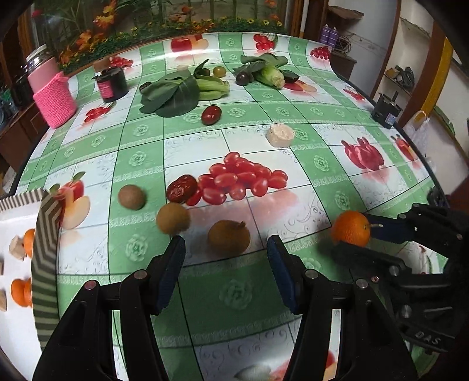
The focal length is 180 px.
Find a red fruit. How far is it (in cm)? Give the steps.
Pixel: (214, 196)
Edge pixels: (202, 195), (226, 197)
Size in the image = sqrt((226 - 202)^2 + (197 - 195)^2) = 24 px
Physical size ≈ 2.0 cm
Depth = focal length * physical size / size in the image = 180 * 2.0 / 24 = 15.0 cm
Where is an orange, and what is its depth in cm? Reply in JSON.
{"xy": [351, 228], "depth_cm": 9.5}
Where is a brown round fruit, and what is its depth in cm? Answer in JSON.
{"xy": [131, 196], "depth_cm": 13.2}
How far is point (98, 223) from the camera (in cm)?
13.4
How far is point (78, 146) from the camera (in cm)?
19.1
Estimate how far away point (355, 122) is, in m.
0.24
